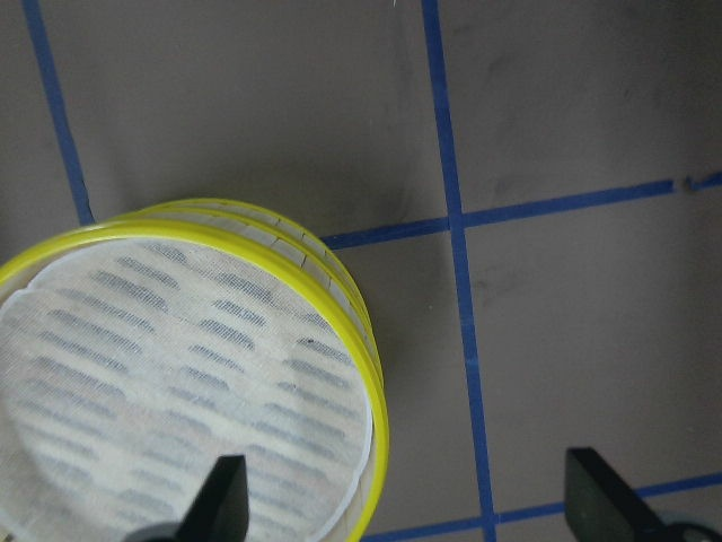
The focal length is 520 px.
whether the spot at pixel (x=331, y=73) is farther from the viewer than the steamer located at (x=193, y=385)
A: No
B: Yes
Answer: B
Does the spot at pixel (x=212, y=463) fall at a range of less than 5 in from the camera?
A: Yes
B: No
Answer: B
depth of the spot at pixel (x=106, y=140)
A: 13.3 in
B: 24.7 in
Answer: A
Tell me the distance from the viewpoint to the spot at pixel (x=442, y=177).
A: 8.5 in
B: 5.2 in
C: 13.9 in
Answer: C
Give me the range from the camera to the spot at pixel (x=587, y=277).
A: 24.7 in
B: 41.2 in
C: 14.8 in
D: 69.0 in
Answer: C
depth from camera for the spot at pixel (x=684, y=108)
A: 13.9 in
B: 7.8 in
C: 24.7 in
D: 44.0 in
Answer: A
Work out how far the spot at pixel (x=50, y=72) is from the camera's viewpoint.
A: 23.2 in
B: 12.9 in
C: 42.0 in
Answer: B
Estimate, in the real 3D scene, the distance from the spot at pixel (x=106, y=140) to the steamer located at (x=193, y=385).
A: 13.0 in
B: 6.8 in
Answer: B
